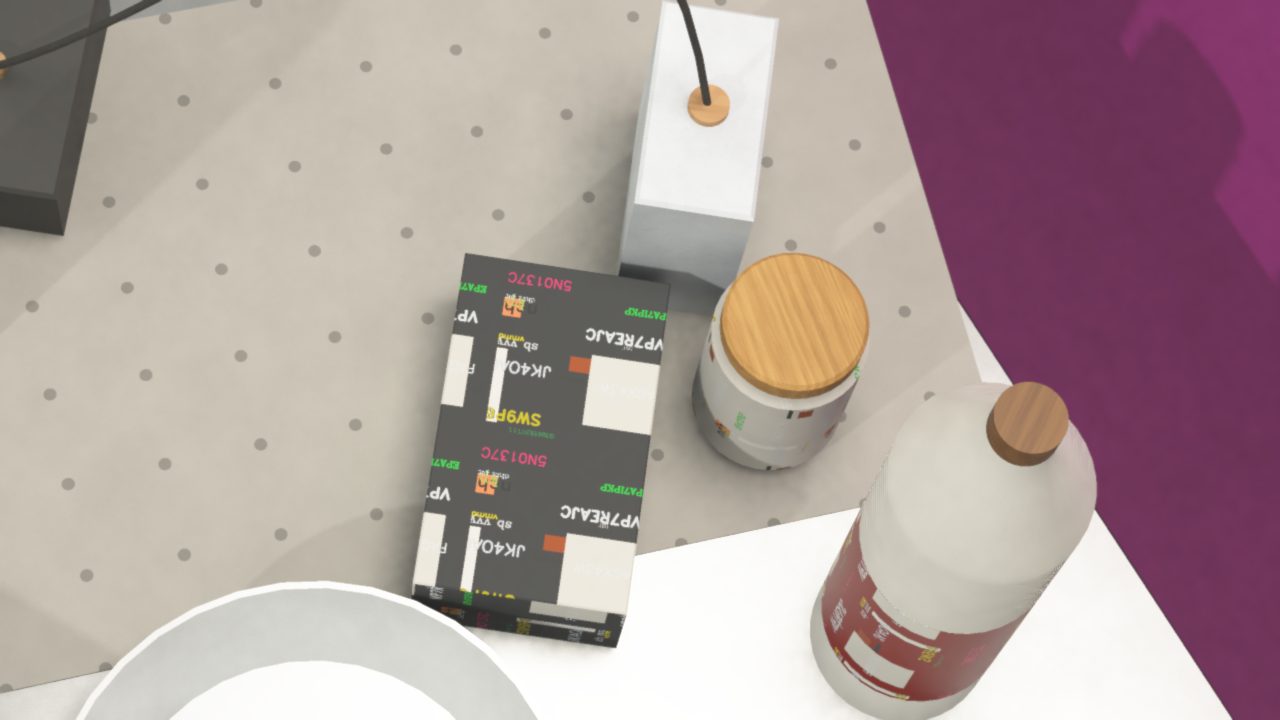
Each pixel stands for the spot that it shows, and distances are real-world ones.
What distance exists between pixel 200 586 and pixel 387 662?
0.098 m

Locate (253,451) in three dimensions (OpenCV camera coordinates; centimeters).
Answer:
(-18.7, 4.4, 155.8)

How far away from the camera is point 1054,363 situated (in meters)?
2.074

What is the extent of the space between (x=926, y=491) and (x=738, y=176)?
0.778ft

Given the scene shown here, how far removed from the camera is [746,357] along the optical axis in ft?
4.849

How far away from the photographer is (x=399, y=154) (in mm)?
1621

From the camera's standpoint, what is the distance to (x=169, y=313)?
1580 mm

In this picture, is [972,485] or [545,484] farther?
[545,484]

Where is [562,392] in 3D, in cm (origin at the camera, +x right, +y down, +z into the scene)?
(-3.7, 1.5, 152.1)

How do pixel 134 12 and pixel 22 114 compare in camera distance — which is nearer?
pixel 134 12

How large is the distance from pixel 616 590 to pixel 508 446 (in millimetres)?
86

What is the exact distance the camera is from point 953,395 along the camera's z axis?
1.340 meters

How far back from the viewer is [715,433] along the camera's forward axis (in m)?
1.560

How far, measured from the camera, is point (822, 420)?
151.9 cm

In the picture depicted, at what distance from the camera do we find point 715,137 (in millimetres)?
1501

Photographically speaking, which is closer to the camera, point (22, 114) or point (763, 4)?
point (22, 114)

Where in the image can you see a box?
(541, 450)

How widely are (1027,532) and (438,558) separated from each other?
30.8cm
